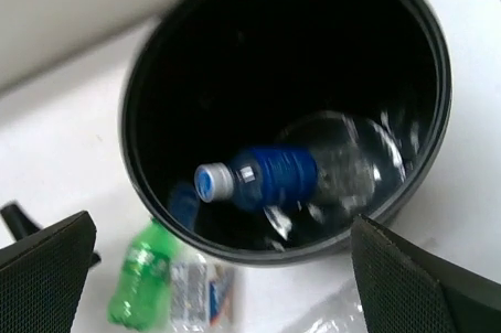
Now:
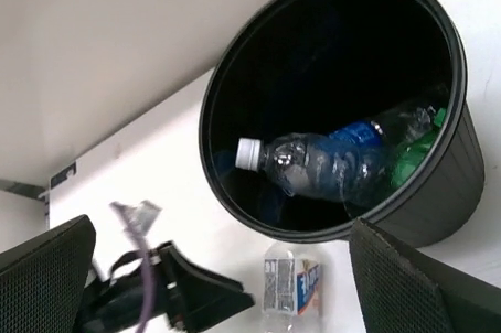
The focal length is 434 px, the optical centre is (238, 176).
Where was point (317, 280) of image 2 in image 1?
[228, 287]
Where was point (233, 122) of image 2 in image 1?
[158, 109]
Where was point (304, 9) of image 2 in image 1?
out of view
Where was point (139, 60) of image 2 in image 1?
[22, 19]
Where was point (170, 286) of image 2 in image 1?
hidden
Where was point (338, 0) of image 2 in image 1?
out of view
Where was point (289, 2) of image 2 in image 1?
out of view
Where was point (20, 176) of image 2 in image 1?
out of view
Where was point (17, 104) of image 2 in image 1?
out of view
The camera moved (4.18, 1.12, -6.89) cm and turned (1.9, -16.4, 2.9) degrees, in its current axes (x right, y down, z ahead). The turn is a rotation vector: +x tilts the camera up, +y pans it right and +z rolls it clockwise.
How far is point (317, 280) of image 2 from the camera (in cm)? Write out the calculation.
Match in image 1: (228, 287)
Lens distortion: small
With the camera's turn undone = (228, 287) rotated by (-1.9, 16.4, -2.9) degrees = (362, 304)
Parallax in x = 362 - 317 = 45 px
Pixels from centre = 362 - 238 = 124 px
Depth = (focal length * move right - pixels from centre * move ahead) / parallax = (434 * 4.18 - 124 * (-6.89)) / 45 = (1814.12 - (-854.36)) / 45 = 2668.48 / 45 = 59.3 cm
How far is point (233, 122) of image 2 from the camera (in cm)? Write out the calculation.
Match in image 1: (158, 109)
Lens distortion: small
With the camera's turn undone = (158, 109) rotated by (-1.9, 16.4, -2.9) degrees = (280, 125)
Parallax in x = 280 - 233 = 47 px
Pixels from centre = 280 - 238 = 42 px
Depth = (focal length * move right - pixels from centre * move ahead) / parallax = (434 * 4.18 - 42 * (-6.89)) / 47 = (1814.12 - (-289.38)) / 47 = 2103.5 / 47 = 44.8 cm
